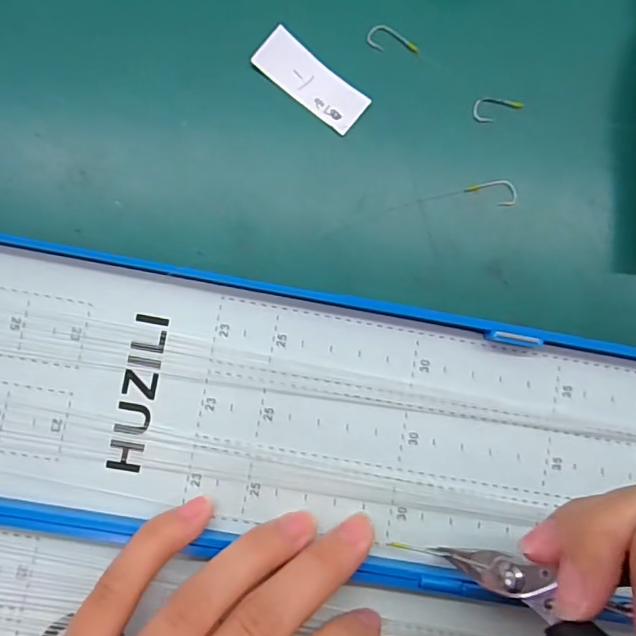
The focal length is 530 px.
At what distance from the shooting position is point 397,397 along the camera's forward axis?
0.186m

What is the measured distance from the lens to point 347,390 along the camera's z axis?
0.605ft

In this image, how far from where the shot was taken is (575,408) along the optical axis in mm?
191

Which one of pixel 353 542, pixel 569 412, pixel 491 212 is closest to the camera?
pixel 353 542

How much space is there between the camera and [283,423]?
18.1cm

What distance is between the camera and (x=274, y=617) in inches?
5.68

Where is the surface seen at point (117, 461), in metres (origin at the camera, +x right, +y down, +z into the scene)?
(-0.067, 0.048, 0.175)

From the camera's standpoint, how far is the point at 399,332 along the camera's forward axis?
18.7cm

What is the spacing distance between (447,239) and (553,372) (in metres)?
0.062

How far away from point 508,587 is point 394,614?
44 millimetres

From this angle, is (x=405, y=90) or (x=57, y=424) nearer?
(x=57, y=424)

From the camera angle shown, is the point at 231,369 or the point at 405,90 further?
the point at 405,90

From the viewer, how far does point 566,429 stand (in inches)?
7.48

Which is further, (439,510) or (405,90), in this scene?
(405,90)

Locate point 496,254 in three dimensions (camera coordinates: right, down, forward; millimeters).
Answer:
(69, -25, 209)

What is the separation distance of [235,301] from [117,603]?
0.098 metres

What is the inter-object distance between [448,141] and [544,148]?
4.0 cm

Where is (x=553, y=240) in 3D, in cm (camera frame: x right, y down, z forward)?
(9.4, -3.1, 21.4)

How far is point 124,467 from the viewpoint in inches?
6.90

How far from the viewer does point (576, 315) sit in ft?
0.689

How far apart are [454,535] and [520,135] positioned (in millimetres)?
156

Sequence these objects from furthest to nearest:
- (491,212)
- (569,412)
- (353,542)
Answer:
(491,212)
(569,412)
(353,542)

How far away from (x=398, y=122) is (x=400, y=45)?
1.33 inches
